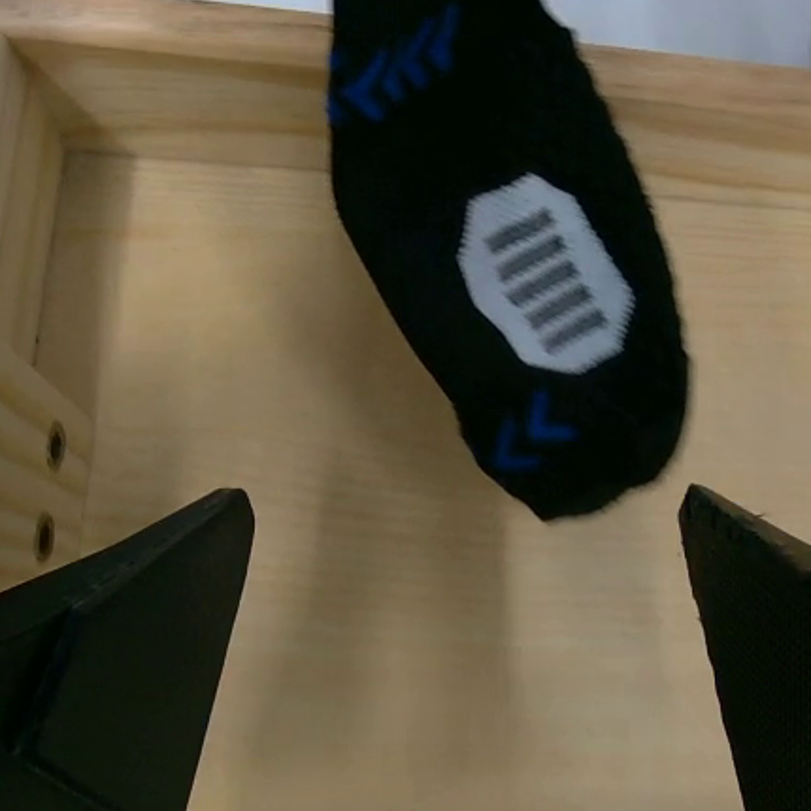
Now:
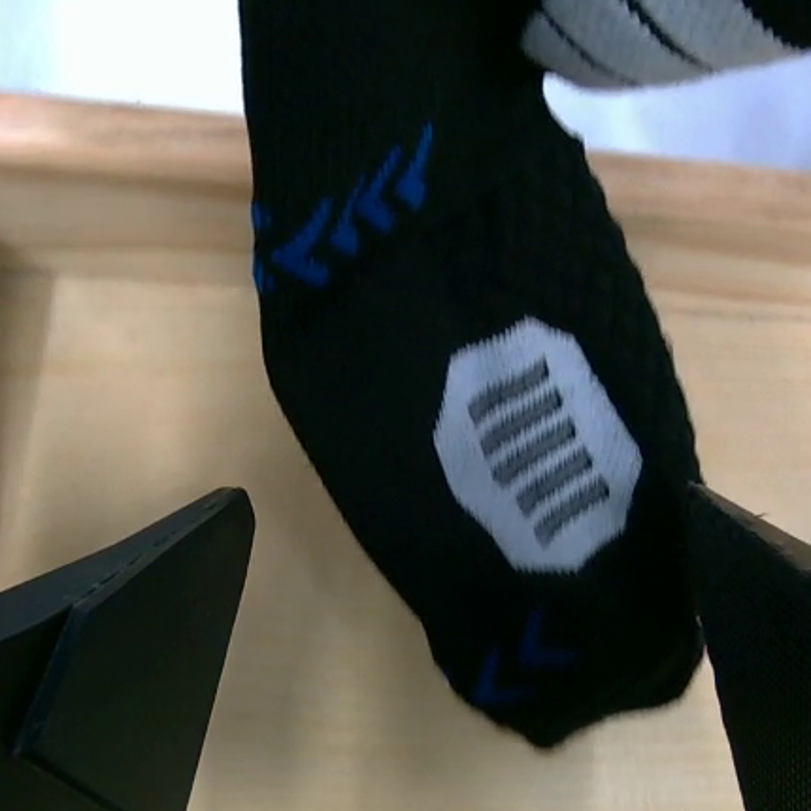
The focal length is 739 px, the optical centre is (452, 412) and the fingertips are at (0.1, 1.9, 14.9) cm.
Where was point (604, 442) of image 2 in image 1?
[600, 281]
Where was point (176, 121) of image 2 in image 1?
[244, 14]
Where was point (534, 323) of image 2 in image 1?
[537, 180]
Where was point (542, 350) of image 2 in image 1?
[544, 202]
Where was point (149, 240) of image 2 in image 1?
[218, 122]
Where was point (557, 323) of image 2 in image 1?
[556, 182]
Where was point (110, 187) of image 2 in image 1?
[189, 71]
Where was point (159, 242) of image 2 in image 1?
[225, 124]
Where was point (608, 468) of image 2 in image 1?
[604, 302]
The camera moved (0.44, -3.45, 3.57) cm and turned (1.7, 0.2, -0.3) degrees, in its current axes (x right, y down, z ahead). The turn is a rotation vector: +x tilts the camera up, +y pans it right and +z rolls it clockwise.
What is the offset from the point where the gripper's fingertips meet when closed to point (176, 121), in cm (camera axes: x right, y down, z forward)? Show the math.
Match in image 1: (244, 14)
Lens distortion: small
Without the rotation = (244, 14) rotated by (-1.7, -0.2, 0.3) degrees = (246, 40)
Parallax in y = 40 - 121 = -81 px
Pixels from centre = 40 - 412 = -372 px
Depth = (focal length × move down - pixels from centre × move ahead) / parallax = (739 × (-3.45) - (-372) × 3.57) / (-81) = (-2549.55 - (-1328.04)) / (-81) = -1221.51 / (-81) = 15.1 cm
Right of the camera = (x - centre x) × depth / focal length = (176 - 452) × 15.1 / 739 = -5.6 cm
Down from the camera = (y - centre y) × depth / focal length = (121 - 412) × 15.1 / 739 = -5.9 cm
From the fingertips = (right, down, depth) - fingertips = (-5.6, -5.9, 15.1) - (0.1, 1.9, 14.9) = (-5.7, -7.8, 0.2) cm
Between the fingers? no
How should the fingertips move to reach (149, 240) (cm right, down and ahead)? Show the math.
Match in image 1: (218, 122)
Lens distortion: small
Without the rotation = (218, 122) rotated by (-1.7, -0.2, 0.3) degrees = (219, 146)
Parallax in y = 146 - 240 = -94 px
Pixels from centre = 146 - 412 = -266 px
Depth = (focal length × move down - pixels from centre × move ahead) / parallax = (739 × (-3.45) - (-266) × 3.57) / (-94) = (-2549.55 - (-949.62)) / (-94) = -1599.93 / (-94) = 17.0 cm
Right of the camera = (x - centre x) × depth / focal length = (149 - 452) × 17.0 / 739 = -7.0 cm
Down from the camera = (y - centre y) × depth / focal length = (240 - 412) × 17.0 / 739 = -4.0 cm
From the fingertips = (right, down, depth) - fingertips = (-7.0, -4.0, 17.0) - (0.1, 1.9, 14.9) = (-7.1, -5.9, 2.1) cm
Between the fingers? no
